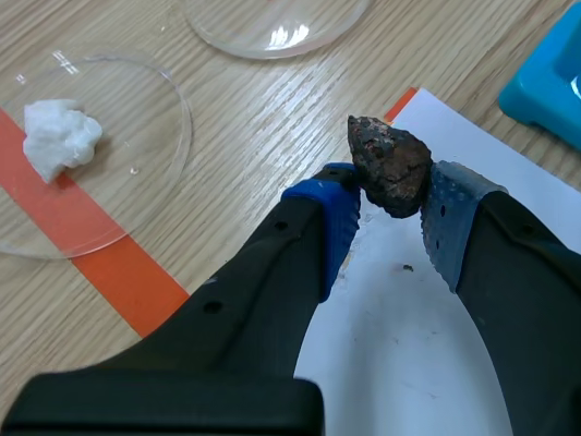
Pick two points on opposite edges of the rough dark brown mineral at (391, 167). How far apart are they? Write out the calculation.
Physical size ≈ 2.1 cm
Edge pixels: (355, 167), (430, 167)
Size in pixels = 430 - 355 = 75 px
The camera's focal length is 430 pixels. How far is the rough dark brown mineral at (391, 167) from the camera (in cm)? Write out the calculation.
Distance from the camera = focal length * physical size / size in pixels = 430 * 2.1 / 75 = 12.0 cm
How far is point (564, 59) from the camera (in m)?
0.15
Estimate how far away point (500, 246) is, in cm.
9.7
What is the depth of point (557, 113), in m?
0.15
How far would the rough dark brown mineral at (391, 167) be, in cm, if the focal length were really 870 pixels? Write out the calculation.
Distance from the camera = focal length * physical size / size in pixels = 870 * 2.1 / 75 = 24.4 cm
